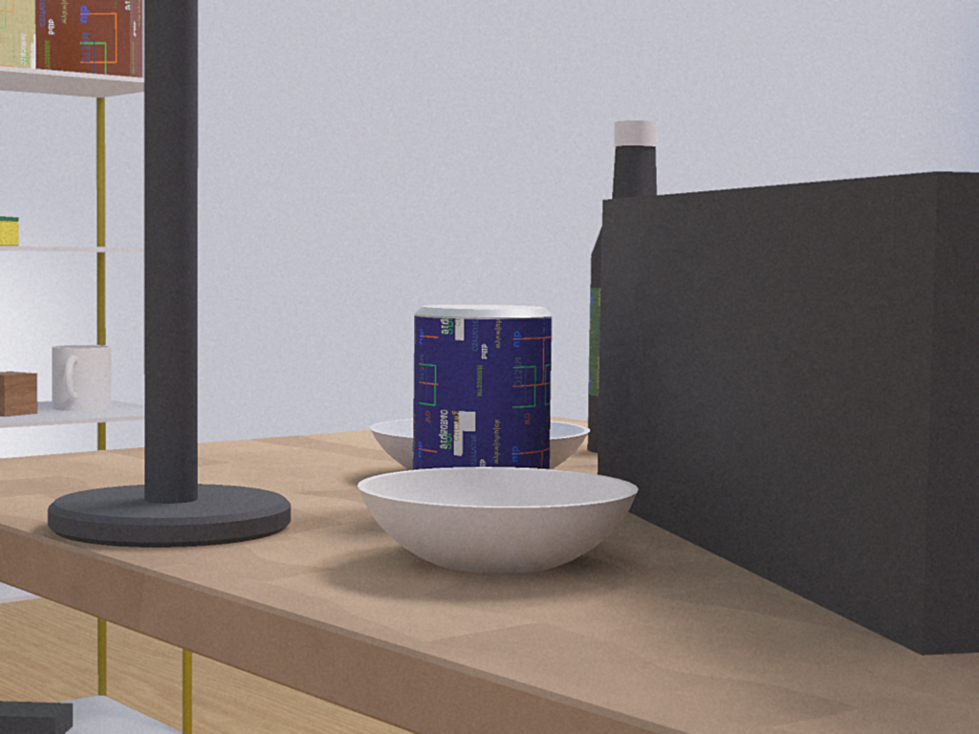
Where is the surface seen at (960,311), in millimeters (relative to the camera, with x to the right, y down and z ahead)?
(164, -20, 579)

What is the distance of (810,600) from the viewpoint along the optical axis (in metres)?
0.67

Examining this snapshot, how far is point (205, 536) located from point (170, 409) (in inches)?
2.87

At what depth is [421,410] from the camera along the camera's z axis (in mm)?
876

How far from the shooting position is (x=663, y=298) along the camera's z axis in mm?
842

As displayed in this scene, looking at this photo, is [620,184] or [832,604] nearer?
[832,604]

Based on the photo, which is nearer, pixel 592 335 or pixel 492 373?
pixel 492 373

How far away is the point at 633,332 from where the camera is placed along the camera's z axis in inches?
35.00

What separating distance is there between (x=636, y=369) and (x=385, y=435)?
17.6 centimetres

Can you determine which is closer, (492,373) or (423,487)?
(423,487)

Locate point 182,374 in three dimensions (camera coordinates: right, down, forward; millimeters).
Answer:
(-151, 4, 814)

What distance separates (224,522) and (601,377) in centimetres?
25.8

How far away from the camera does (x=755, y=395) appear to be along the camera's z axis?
0.73 m

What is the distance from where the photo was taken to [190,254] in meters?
0.81

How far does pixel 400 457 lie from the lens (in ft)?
3.25

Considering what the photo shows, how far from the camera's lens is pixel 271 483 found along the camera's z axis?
38.96 inches

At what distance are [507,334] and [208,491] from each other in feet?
0.57

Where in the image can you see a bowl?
(497, 528)
